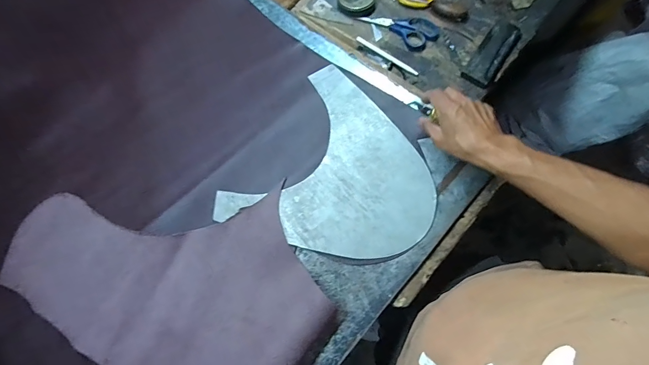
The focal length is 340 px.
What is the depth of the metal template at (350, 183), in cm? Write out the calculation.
Edge pixels: (340, 69), (217, 222)
True size across the view: about 32.6 cm
Size in the image = sqrt((340 - 217)^2 + (222 - 69)^2) = 196 px
Depth = focal length * true size / size in the image = 340 * 32.6 / 196 = 56.6 cm
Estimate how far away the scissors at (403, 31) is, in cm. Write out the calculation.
Edge pixels: (355, 19), (439, 36)
True size across the view: about 17.2 cm
Size in the image = sqrt((439 - 355)^2 + (36 - 19)^2) = 86 px
Depth = focal length * true size / size in the image = 340 * 17.2 / 86 = 68.0 cm
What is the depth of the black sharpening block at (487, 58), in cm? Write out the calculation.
Edge pixels: (512, 23), (472, 83)
True size across the view: about 13.6 cm
Size in the image = sqrt((512 - 472)^2 + (83 - 23)^2) = 72 px
Depth = focal length * true size / size in the image = 340 * 13.6 / 72 = 64.2 cm
